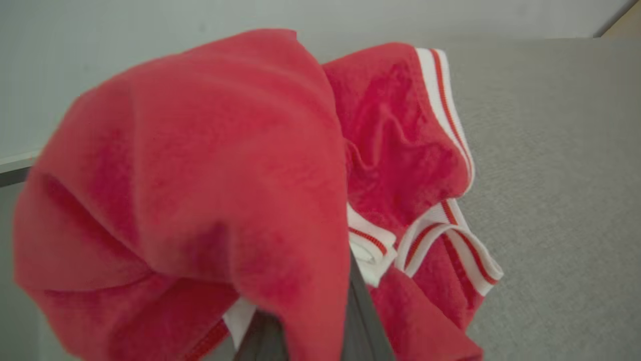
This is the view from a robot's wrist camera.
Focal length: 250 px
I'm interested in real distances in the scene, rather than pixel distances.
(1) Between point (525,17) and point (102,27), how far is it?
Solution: 730 millimetres
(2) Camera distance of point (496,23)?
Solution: 466 millimetres
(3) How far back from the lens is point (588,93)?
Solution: 228 millimetres
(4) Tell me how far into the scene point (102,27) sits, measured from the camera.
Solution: 302 millimetres
